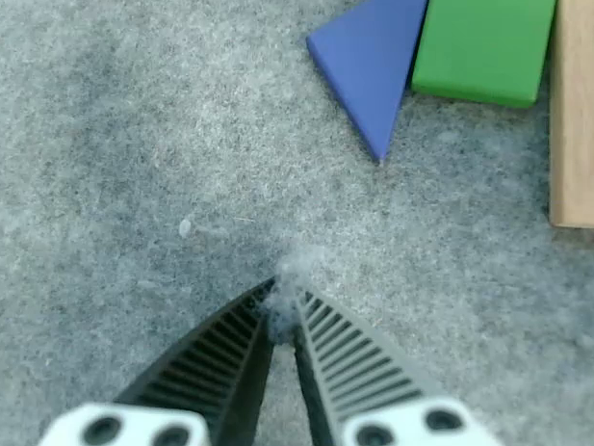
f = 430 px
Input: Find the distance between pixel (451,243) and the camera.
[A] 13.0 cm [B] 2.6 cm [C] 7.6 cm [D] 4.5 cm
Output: [A] 13.0 cm
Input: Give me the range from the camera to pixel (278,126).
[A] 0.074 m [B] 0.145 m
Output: [B] 0.145 m
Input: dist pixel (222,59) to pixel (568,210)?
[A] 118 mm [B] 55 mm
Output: [A] 118 mm
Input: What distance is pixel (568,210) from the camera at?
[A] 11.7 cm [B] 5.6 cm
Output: [A] 11.7 cm
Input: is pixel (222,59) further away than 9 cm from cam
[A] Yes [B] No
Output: [A] Yes
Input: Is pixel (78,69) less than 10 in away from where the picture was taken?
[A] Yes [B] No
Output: [A] Yes
